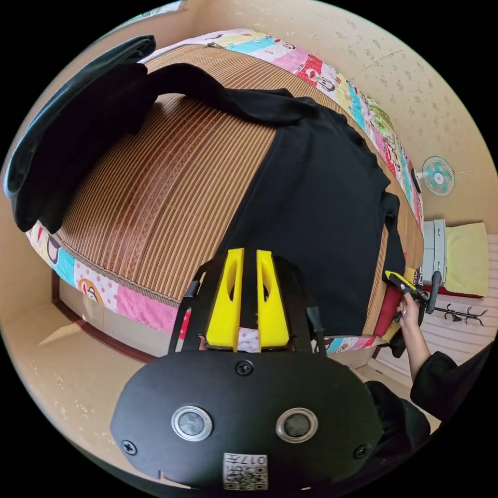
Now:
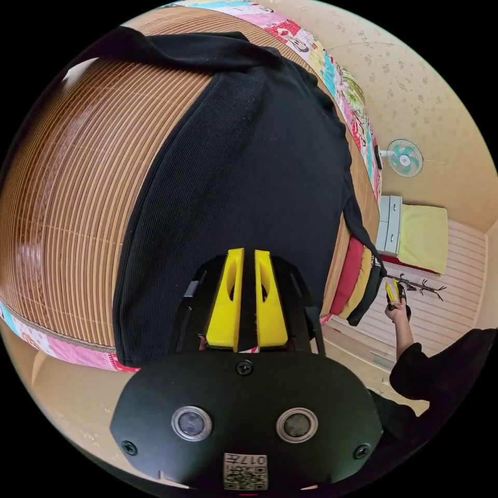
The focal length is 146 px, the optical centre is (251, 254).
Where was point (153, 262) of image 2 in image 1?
[244, 244]
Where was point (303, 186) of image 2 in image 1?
[344, 208]
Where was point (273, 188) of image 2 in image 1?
[322, 208]
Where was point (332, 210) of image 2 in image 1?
[371, 230]
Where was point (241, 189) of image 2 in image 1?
[301, 207]
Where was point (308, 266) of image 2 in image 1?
[352, 276]
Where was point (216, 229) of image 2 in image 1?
[285, 231]
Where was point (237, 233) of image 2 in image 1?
[298, 236]
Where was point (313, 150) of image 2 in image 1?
[349, 180]
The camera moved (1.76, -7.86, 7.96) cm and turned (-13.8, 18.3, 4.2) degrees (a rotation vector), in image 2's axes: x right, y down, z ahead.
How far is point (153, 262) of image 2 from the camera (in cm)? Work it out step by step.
Same point in image 1: (244, 244)
Lens distortion: too large to triangulate
Estimated depth ≈ 13.8 cm
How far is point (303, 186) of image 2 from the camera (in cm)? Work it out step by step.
Same point in image 1: (344, 208)
Lens distortion: too large to triangulate
Estimated depth ≈ 26.7 cm
